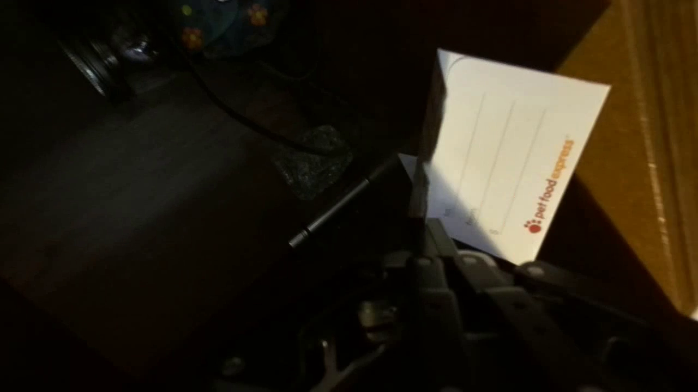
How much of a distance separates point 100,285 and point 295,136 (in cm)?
26.2

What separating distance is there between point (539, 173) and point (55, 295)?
0.459 m

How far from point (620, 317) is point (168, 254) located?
0.443 meters

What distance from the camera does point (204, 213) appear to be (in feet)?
1.492

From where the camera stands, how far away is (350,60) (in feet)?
1.031

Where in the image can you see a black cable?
(234, 114)

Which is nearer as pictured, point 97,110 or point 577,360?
point 577,360

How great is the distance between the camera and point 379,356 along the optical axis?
92 mm

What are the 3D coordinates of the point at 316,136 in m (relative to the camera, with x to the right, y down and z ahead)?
(-0.041, -0.070, 0.456)

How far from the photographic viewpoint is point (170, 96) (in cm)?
40.7

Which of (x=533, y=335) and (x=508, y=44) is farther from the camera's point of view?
(x=508, y=44)

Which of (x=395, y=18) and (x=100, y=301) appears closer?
(x=395, y=18)

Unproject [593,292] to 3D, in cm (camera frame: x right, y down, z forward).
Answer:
(6.6, 2.6, 11.0)

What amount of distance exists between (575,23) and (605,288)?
0.110 metres

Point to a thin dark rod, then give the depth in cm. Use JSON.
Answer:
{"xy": [330, 212], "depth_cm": 46.9}

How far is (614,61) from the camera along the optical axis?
0.160 meters

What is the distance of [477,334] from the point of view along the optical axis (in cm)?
9.8

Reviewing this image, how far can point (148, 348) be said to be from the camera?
448 mm

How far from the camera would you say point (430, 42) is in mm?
231
